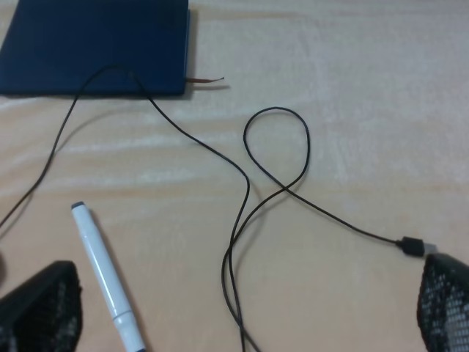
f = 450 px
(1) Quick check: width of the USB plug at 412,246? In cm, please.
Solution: ~1.6 cm.
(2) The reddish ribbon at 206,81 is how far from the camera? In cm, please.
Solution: ~49.6 cm.
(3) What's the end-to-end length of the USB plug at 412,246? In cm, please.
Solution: ~3.7 cm.
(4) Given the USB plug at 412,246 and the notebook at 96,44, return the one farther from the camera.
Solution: The notebook.
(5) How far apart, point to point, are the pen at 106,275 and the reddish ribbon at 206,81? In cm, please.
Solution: ~23.7 cm.
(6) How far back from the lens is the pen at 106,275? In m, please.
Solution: ~0.374 m.
